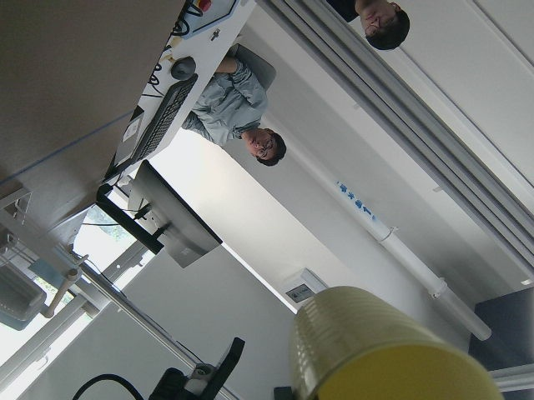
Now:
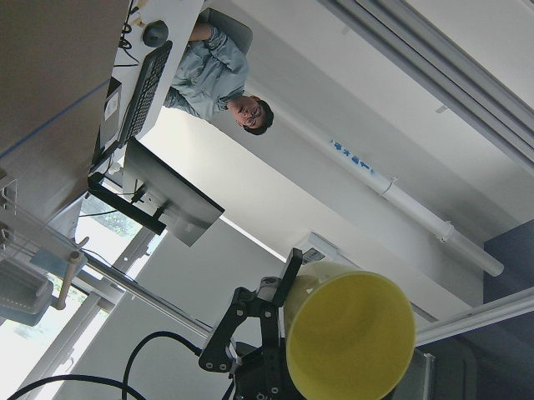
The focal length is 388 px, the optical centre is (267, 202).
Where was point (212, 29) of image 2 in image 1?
[238, 64]
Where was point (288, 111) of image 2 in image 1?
[299, 147]
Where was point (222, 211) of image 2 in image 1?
[220, 242]
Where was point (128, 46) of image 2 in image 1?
[156, 82]
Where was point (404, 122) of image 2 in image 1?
[410, 175]
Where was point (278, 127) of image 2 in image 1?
[288, 161]
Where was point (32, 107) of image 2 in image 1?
[59, 132]
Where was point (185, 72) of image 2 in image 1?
[207, 99]
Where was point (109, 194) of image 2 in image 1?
[115, 209]
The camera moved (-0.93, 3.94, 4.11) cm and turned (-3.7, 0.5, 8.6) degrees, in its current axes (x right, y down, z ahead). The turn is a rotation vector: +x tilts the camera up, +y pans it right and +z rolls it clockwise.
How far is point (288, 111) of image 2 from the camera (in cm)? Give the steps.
In image 1: (299, 147)
Lens distortion: small
Corrected for the turn = (299, 147) rotated by (3.7, -0.5, -8.6) degrees = (285, 117)
Disparity in y = 117 - 111 = 6 px, too small to triangulate
Depth by eye ≈ 254.6 cm
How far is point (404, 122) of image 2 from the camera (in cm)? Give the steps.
In image 1: (410, 175)
Lens distortion: small
Corrected for the turn = (410, 175) rotated by (3.7, -0.5, -8.6) degrees = (400, 129)
Disparity in y = 129 - 122 = 7 px, too small to triangulate
Depth by eye ≈ 268.3 cm
